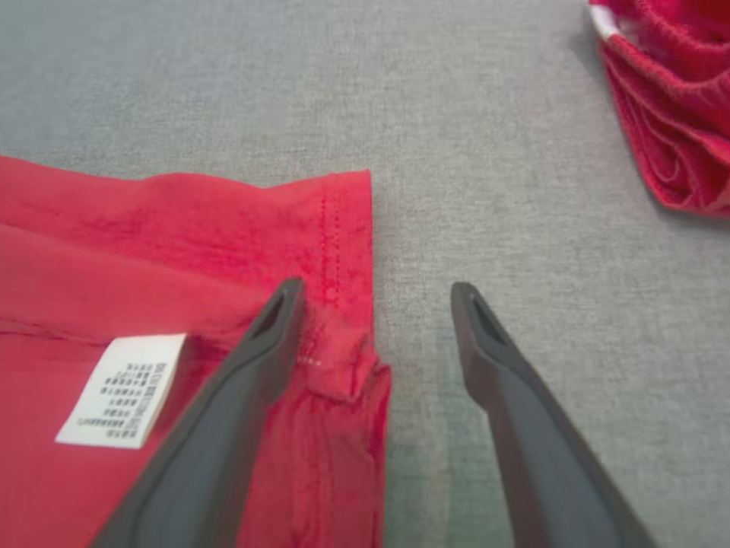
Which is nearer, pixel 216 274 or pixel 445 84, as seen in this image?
pixel 216 274

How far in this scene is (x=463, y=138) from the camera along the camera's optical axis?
0.155m

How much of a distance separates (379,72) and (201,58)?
0.097 m

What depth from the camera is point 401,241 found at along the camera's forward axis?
138 mm

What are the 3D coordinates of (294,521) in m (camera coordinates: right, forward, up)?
(-0.020, 0.106, -0.071)

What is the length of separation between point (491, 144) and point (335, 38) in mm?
106

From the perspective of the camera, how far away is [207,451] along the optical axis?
2.47 inches

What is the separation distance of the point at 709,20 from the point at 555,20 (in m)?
0.070

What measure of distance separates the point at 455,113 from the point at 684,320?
11.8cm

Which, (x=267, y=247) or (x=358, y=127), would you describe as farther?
(x=358, y=127)

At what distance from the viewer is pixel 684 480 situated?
0.339 ft

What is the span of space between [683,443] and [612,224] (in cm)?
7.5

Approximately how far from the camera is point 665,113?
0.419 feet

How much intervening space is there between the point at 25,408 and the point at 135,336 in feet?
0.172

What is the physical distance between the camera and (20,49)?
22.7 cm

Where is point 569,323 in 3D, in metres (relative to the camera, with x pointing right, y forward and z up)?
(0.069, 0.122, -0.017)

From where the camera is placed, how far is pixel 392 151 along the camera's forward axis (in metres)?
0.155

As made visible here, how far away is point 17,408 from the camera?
0.423ft

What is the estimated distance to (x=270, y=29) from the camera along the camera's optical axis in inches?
8.00

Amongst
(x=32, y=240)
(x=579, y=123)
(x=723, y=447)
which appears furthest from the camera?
(x=579, y=123)

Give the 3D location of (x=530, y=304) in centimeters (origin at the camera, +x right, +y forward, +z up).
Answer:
(5.7, 12.5, -1.0)

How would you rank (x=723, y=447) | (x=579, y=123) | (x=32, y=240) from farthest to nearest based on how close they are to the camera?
1. (x=579, y=123)
2. (x=32, y=240)
3. (x=723, y=447)

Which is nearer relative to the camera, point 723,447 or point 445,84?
point 723,447
